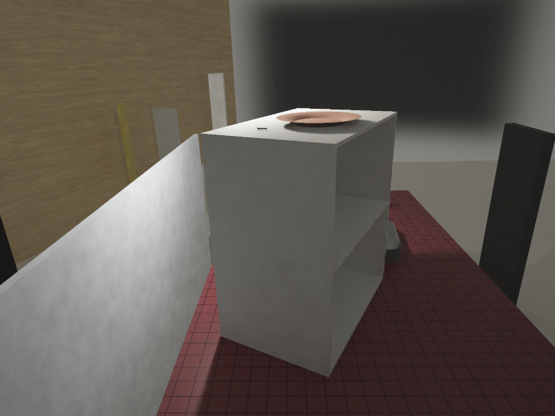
Give me the depth of the spot at (243, 143).
Options: 325.1 centimeters | 74.9 centimeters | 156.0 centimeters
=> 74.9 centimeters
I'd like the distance from the camera to the spot at (433, 409).
Options: 139.8 centimeters | 475.5 centimeters | 257.9 centimeters | 75.8 centimeters
=> 75.8 centimeters
Depth to the plate at (318, 118), please.
Options: 134.5 centimeters | 91.8 centimeters | 197.2 centimeters | 289.1 centimeters
=> 91.8 centimeters
The spot at (218, 75) or the spot at (347, 380), farther from camera?
Options: the spot at (347, 380) | the spot at (218, 75)
=> the spot at (218, 75)
Which has the larger distance to the camera, the spot at (397, 401) or the spot at (213, 286)?
Options: the spot at (213, 286) | the spot at (397, 401)
=> the spot at (213, 286)
I'd like the distance from the camera to the spot at (218, 301).
Options: 23.6 centimeters | 47.1 centimeters | 94.0 centimeters
=> 94.0 centimeters
